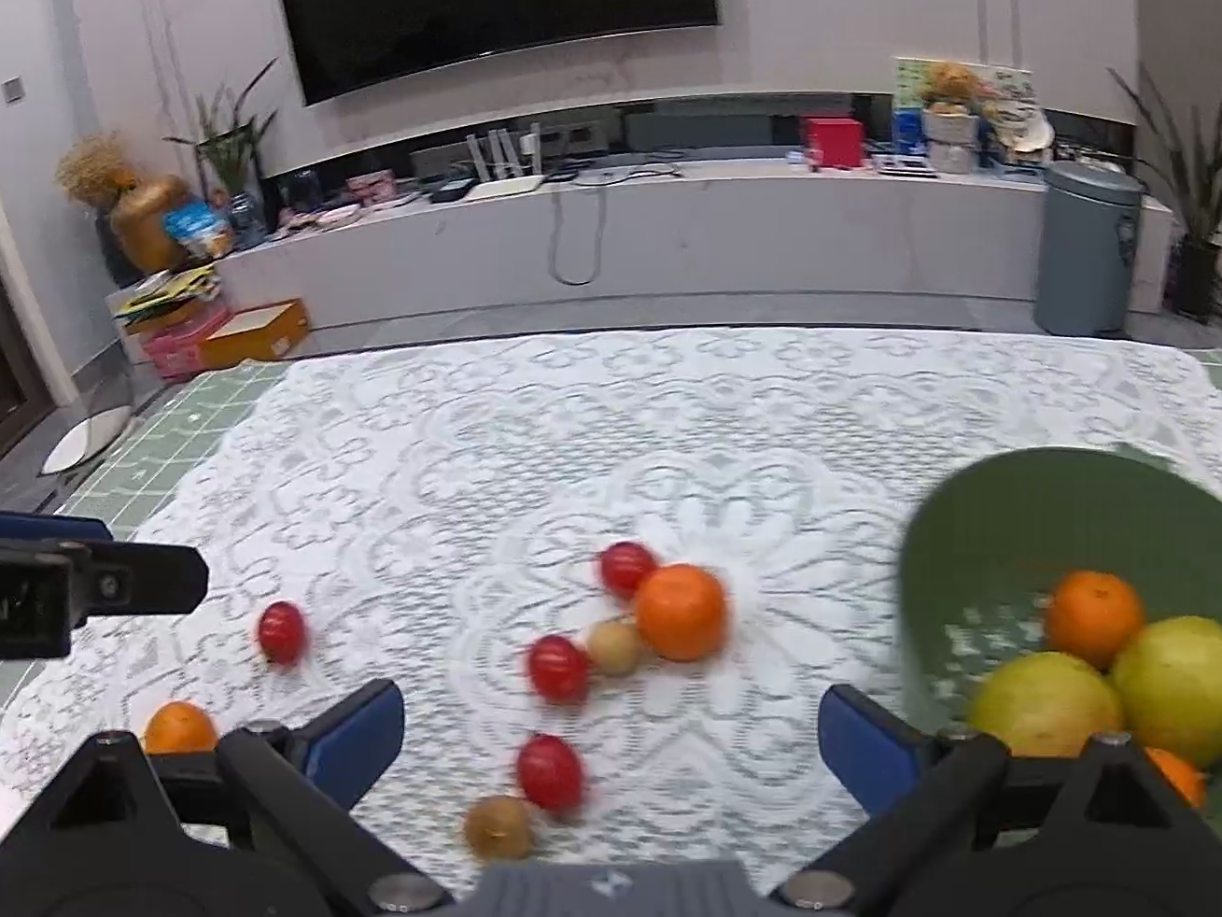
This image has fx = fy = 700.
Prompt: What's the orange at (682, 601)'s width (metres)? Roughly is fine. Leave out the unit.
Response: 0.04

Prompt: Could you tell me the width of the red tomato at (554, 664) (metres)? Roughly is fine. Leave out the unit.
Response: 0.03

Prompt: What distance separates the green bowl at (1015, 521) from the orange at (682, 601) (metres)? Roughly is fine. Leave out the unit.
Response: 0.16

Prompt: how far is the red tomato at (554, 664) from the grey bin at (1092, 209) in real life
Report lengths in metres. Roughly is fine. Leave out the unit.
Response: 1.55

